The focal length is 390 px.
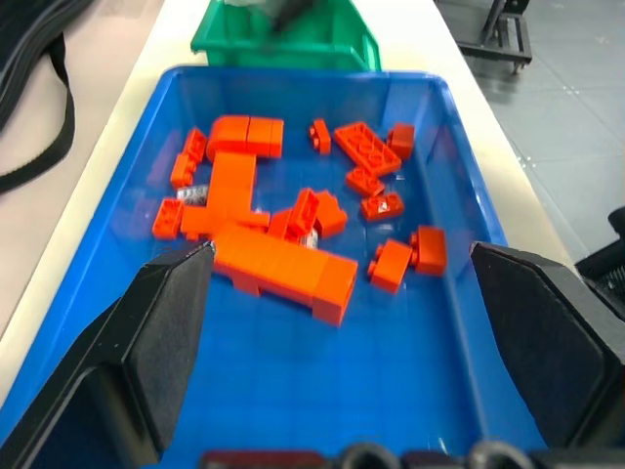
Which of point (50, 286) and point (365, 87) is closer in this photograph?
point (50, 286)

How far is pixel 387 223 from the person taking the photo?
0.282m

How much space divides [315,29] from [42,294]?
0.348m

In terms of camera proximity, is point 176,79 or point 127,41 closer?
point 176,79

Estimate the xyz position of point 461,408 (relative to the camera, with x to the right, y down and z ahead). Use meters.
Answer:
(0.079, 0.092, 0.202)

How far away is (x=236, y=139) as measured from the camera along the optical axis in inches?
11.66

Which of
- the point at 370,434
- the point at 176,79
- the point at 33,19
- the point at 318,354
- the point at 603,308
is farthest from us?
the point at 33,19

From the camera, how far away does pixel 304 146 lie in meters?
0.335

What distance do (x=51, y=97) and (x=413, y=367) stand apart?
1.327ft

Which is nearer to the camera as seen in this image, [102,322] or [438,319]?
[102,322]

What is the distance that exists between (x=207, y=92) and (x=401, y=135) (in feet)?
0.548

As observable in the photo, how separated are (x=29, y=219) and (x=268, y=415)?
8.83 inches

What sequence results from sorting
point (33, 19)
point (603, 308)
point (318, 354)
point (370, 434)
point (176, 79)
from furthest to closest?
1. point (33, 19)
2. point (176, 79)
3. point (318, 354)
4. point (370, 434)
5. point (603, 308)

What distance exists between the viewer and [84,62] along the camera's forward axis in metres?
0.421

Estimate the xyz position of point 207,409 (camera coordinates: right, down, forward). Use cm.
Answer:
(-5.4, 9.0, 19.9)

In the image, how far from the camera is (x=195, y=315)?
0.088 m

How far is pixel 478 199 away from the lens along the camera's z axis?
0.731 ft

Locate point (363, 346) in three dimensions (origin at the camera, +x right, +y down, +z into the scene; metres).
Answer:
(0.030, 0.064, 0.223)

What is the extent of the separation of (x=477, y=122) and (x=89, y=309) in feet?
1.163

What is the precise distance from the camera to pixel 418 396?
20.7 centimetres

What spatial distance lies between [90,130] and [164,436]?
1.152 ft

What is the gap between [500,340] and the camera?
8.8cm

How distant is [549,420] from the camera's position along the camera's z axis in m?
0.071
